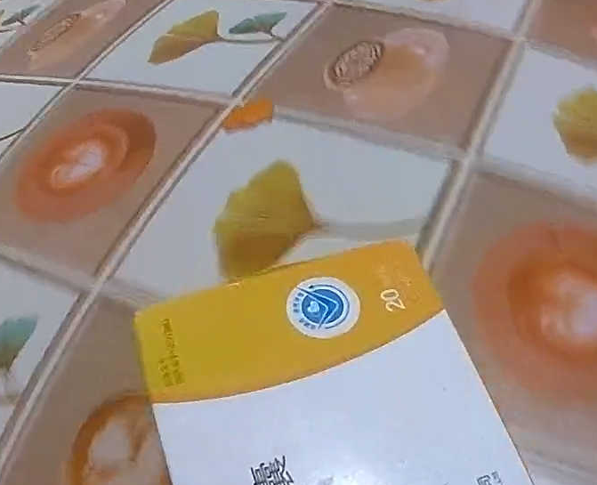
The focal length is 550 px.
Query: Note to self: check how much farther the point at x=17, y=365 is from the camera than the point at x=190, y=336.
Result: 4.2 cm
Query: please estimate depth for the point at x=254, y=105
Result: 22.4 cm
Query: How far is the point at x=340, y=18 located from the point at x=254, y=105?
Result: 7.8 cm
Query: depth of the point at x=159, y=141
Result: 21.8 cm
